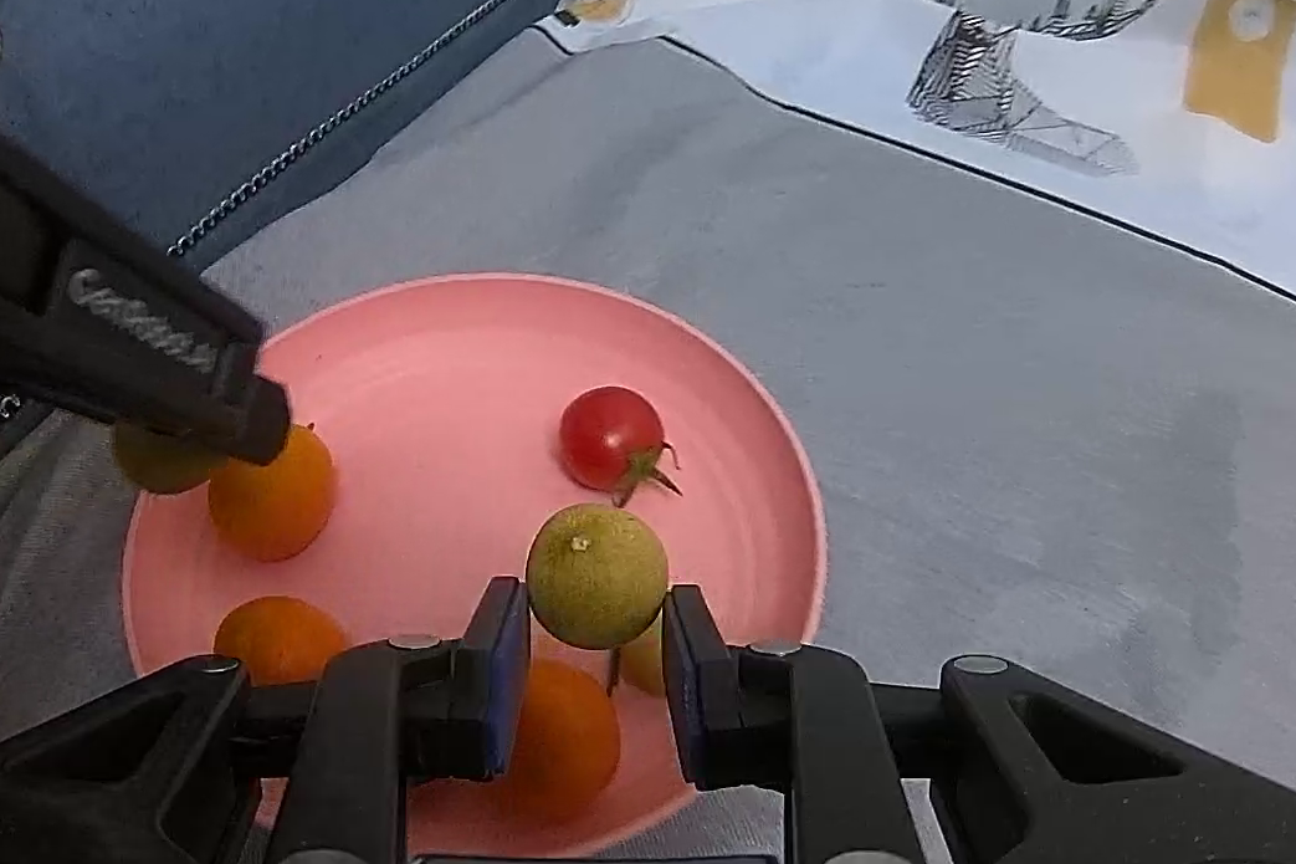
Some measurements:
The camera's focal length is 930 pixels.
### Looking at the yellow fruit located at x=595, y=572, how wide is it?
2.0 centimetres

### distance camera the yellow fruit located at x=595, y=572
12.9 centimetres

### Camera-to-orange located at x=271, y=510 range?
24.6 centimetres

